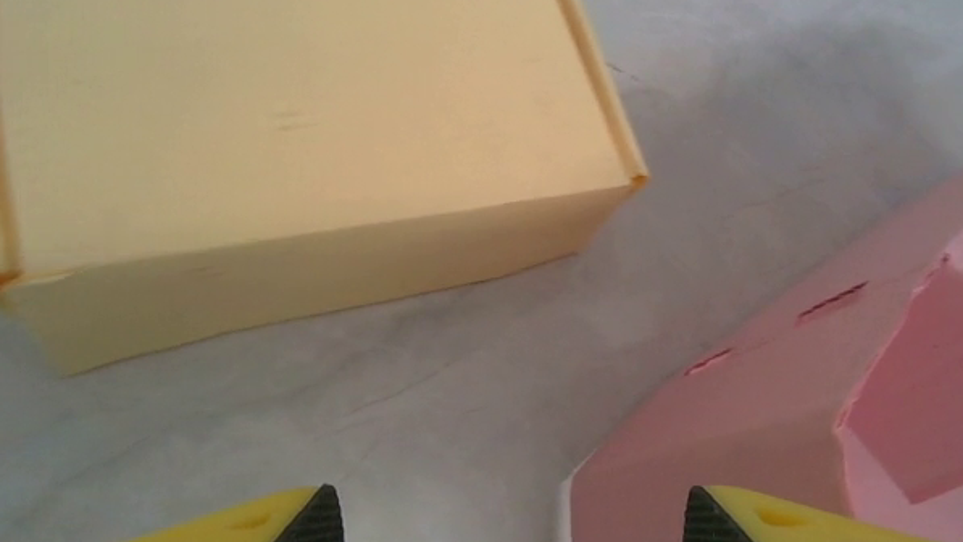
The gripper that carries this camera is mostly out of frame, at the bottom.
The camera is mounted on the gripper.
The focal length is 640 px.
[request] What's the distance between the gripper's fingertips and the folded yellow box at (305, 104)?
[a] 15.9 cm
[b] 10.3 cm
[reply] b
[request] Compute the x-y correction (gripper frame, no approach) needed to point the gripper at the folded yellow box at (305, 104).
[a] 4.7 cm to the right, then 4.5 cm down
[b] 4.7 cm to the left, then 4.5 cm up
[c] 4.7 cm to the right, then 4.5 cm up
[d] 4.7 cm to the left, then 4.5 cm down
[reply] b
